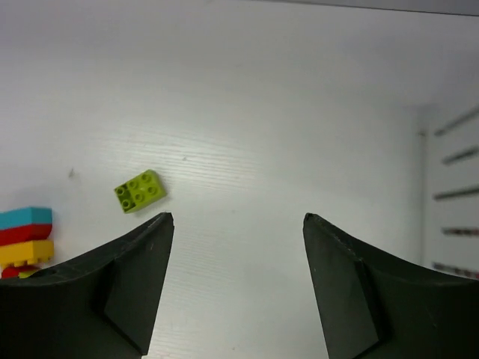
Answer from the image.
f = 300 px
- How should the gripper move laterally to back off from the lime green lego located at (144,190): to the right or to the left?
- right
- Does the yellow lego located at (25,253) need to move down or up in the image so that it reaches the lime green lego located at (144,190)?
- up
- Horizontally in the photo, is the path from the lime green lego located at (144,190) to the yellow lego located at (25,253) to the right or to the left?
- left
